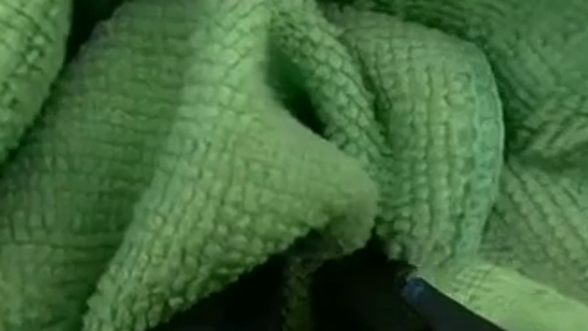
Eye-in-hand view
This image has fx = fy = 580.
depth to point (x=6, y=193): 7.8 cm.
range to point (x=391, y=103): 9.0 cm.
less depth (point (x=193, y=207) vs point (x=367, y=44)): Point (x=193, y=207).
